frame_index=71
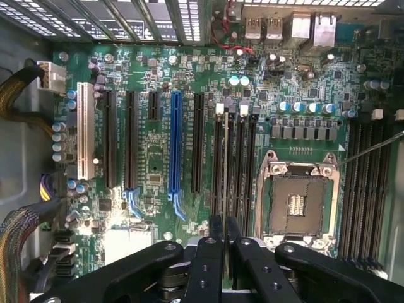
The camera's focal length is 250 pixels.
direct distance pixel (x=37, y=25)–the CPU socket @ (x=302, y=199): 27 cm
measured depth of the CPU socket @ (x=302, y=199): 23 cm
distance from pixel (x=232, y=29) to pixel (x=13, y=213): 22 cm
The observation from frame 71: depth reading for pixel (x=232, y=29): 21 cm
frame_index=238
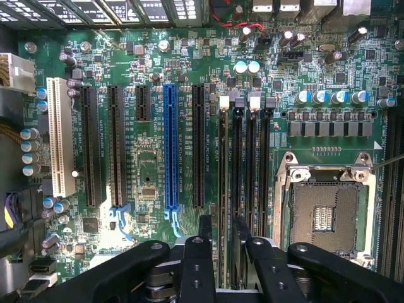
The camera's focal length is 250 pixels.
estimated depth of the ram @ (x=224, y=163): 19 cm
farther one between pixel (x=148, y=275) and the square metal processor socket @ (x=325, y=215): The square metal processor socket @ (x=325, y=215)
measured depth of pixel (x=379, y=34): 18 cm
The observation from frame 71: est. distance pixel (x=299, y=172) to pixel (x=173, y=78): 14 cm
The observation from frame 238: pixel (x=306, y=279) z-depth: 10 cm
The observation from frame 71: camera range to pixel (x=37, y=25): 19 cm
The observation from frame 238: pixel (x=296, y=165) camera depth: 18 cm
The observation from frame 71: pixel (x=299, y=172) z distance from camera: 23 cm
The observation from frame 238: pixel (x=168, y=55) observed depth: 18 cm
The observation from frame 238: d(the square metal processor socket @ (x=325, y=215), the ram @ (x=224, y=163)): 9 cm
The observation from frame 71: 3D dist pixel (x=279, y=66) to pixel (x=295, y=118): 5 cm
